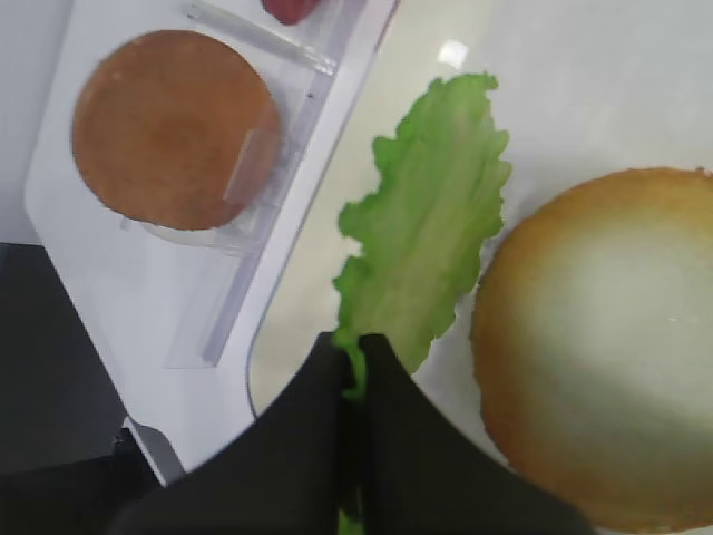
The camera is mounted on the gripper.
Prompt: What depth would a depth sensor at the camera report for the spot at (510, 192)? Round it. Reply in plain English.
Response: Looking through the camera, the spot at (510, 192) is about 8 in away.

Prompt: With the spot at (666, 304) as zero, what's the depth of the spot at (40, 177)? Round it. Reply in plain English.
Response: The depth offset of the spot at (40, 177) relative to the spot at (666, 304) is 18 in.

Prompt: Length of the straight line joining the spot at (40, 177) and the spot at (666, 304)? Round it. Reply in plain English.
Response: The distance of the spot at (40, 177) from the spot at (666, 304) is about 25 in.

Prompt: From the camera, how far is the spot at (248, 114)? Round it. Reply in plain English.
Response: The spot at (248, 114) appears at a camera distance of 11 in.

